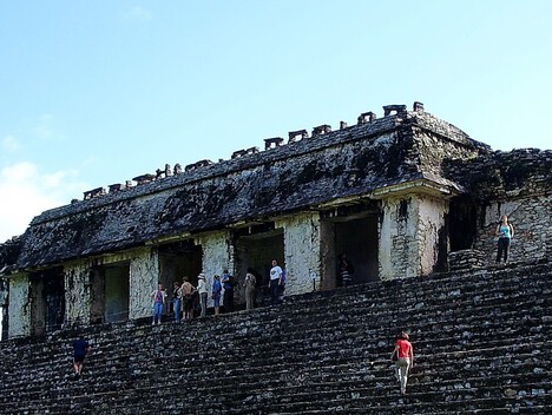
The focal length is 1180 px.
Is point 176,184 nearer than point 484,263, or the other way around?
point 484,263

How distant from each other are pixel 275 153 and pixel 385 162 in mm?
3955

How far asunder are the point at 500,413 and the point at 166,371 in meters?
8.39

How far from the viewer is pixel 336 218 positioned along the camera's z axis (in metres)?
26.8

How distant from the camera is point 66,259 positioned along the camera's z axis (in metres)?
32.0

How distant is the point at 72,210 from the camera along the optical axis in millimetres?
34031

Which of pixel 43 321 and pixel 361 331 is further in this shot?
pixel 43 321

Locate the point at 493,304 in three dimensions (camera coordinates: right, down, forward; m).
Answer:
(3.67, 1.64, 19.66)

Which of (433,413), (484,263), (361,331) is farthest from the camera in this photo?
(484,263)

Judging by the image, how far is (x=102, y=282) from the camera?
32200mm

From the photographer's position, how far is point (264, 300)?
28385 millimetres

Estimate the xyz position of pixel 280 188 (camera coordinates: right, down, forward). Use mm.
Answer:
(101, -460, 28122)

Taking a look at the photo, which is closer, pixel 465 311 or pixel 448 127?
pixel 465 311

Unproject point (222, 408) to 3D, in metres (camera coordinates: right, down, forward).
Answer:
(-0.92, 3.45, 20.08)

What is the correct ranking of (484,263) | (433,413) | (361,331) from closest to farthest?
1. (433,413)
2. (361,331)
3. (484,263)

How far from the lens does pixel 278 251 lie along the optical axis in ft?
99.6

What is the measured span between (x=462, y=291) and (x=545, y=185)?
5741mm

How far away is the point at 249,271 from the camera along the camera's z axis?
1113 inches

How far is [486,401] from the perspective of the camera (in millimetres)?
16597

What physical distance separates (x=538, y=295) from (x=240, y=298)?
412 inches

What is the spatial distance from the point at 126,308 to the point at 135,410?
1129 centimetres

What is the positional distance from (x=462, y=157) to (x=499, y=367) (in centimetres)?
1067

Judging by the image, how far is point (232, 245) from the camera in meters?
28.4
